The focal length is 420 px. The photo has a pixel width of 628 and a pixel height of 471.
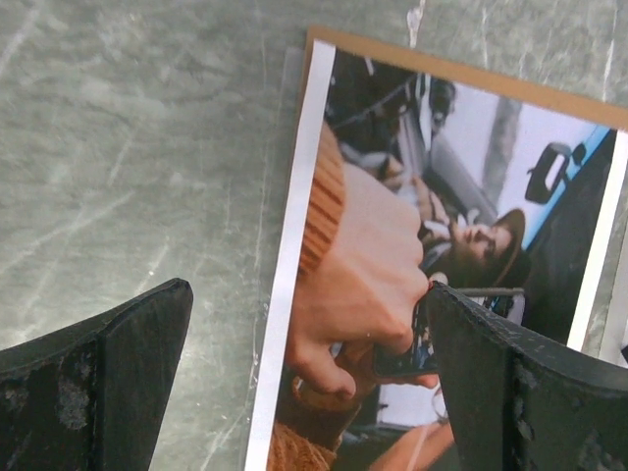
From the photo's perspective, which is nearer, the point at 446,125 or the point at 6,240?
the point at 6,240

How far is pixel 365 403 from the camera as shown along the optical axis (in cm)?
33.3

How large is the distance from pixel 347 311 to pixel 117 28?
0.238m

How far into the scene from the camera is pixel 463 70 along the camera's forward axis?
31.4 centimetres

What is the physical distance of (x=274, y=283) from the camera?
0.973 feet

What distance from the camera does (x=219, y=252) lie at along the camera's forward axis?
28.9 centimetres

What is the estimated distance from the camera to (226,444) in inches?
12.20

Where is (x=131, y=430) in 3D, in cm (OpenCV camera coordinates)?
(-4.5, 4.8, 10.5)

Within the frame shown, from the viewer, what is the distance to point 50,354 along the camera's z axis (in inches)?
3.20

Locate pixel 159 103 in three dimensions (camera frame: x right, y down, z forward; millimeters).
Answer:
(-96, -82, 265)

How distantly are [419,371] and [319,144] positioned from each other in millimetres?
199

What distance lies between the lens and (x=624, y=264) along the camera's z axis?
0.389m

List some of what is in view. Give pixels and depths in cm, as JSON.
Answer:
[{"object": "brown backing board", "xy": [497, 82], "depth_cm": 32.4}]

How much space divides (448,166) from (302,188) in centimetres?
11.7

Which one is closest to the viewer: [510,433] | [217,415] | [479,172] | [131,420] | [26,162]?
[510,433]

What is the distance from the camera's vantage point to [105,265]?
27.0 centimetres

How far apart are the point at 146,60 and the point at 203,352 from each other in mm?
194
